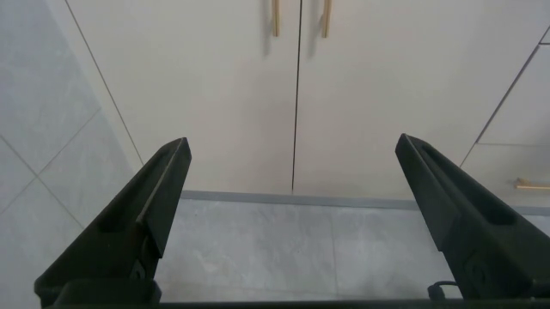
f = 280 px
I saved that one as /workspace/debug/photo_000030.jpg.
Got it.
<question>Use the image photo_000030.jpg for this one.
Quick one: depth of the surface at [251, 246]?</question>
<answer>784 millimetres</answer>
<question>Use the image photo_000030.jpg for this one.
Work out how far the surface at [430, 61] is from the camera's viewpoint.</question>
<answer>498 millimetres</answer>
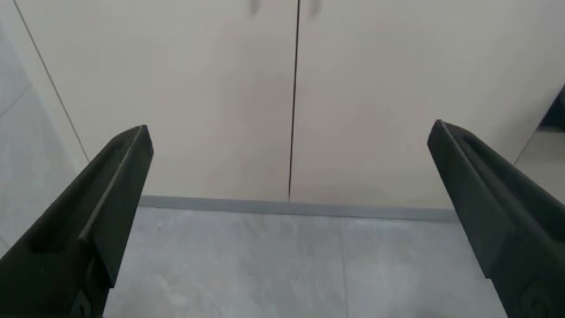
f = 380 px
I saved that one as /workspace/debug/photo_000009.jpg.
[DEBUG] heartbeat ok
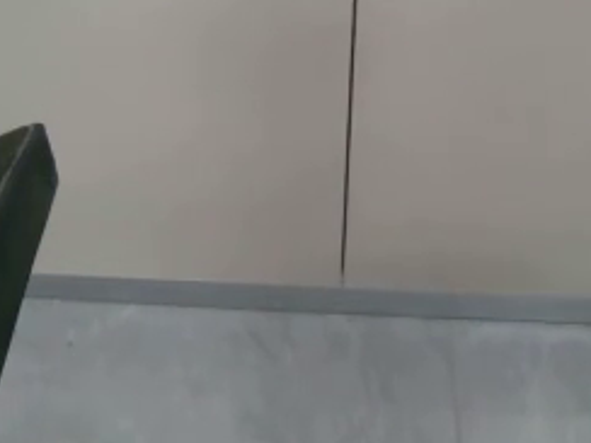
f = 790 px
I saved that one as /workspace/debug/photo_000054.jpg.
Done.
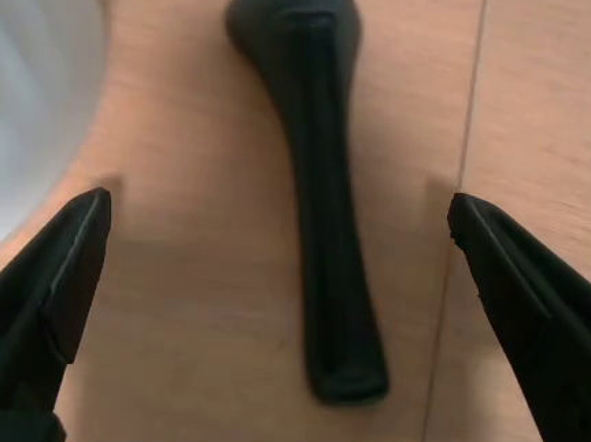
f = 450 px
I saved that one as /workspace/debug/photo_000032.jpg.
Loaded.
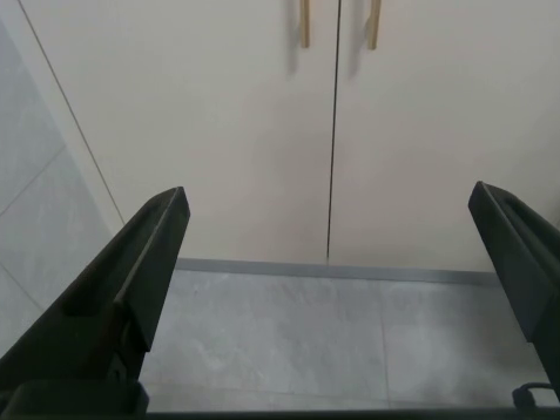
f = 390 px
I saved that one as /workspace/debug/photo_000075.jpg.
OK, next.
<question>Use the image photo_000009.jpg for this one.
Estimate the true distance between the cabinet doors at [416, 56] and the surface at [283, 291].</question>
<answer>505 millimetres</answer>
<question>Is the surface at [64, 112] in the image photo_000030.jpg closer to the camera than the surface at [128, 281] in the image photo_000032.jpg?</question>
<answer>no</answer>
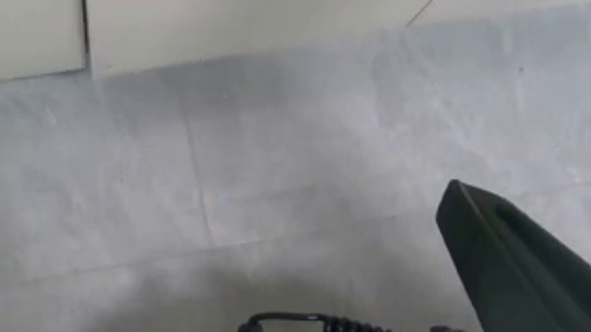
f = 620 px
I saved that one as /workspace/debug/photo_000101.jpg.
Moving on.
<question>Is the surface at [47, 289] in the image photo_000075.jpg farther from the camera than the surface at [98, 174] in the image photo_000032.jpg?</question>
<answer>yes</answer>
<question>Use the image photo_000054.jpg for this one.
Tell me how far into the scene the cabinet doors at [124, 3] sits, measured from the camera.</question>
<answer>559 millimetres</answer>
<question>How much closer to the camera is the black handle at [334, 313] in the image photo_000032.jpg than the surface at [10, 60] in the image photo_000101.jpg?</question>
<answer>489 millimetres</answer>
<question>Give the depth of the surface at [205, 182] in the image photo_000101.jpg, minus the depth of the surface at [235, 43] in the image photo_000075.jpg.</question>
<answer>320 millimetres</answer>
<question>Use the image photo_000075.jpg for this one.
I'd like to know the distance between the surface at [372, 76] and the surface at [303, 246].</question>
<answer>358 millimetres</answer>
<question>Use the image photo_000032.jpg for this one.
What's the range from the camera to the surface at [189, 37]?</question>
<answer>149 millimetres</answer>
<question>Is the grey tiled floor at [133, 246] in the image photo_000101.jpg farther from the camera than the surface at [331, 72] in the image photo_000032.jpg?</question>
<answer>yes</answer>
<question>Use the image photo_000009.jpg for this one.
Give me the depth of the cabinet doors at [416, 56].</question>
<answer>544 millimetres</answer>
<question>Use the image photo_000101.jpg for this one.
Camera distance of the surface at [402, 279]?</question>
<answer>848 millimetres</answer>
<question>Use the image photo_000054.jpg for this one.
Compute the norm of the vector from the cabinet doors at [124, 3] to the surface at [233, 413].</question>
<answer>437 millimetres</answer>
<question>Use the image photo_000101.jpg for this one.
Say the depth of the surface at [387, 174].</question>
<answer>888 millimetres</answer>
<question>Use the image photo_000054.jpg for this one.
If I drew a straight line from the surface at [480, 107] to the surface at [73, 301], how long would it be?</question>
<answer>525 millimetres</answer>
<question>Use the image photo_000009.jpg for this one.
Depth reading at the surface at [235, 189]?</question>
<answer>759 millimetres</answer>
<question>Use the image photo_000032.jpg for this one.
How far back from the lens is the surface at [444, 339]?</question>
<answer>136 millimetres</answer>
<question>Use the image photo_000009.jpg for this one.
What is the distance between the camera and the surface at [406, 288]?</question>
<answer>777 millimetres</answer>
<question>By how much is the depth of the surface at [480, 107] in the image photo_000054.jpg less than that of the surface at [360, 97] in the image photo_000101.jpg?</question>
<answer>294 millimetres</answer>
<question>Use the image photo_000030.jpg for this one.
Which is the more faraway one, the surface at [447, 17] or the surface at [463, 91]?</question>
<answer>the surface at [463, 91]</answer>
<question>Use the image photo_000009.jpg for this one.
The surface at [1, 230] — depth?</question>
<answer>551 millimetres</answer>
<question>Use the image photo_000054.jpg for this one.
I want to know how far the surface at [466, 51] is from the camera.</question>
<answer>578 millimetres</answer>
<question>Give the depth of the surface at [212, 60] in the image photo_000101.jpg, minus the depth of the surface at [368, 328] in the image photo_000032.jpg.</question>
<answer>726 millimetres</answer>
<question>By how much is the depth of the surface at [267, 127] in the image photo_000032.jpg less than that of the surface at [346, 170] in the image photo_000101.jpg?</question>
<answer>727 millimetres</answer>
